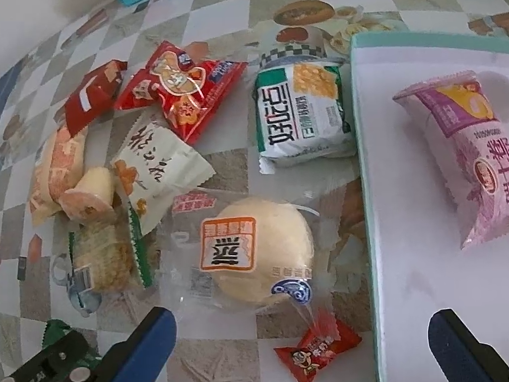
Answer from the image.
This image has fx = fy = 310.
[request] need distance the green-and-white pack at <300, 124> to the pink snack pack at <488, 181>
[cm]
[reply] 10.7
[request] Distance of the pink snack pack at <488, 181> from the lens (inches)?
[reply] 5.2
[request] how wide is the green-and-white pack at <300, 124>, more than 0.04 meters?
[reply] Yep.
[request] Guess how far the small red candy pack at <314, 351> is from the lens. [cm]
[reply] 14.9
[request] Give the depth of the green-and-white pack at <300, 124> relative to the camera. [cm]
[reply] 17.0
